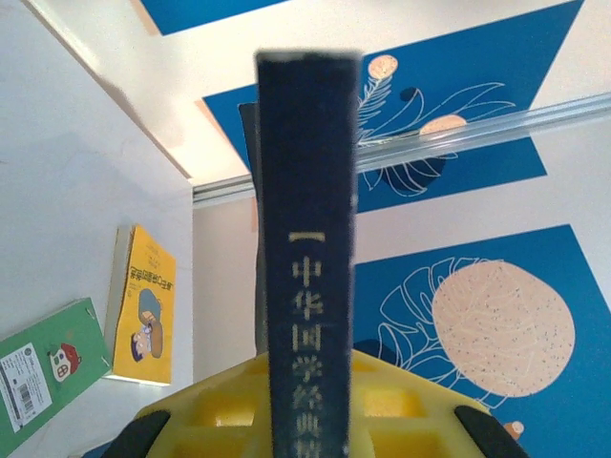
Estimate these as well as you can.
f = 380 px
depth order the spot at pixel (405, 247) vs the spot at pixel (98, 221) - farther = the spot at pixel (405, 247)
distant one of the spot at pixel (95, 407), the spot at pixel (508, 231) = the spot at pixel (508, 231)
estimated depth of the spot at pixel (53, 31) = 0.493 metres
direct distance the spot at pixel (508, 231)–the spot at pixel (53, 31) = 0.819 metres
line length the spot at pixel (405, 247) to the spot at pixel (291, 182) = 0.756 metres
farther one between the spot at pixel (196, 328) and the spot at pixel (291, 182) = the spot at pixel (196, 328)
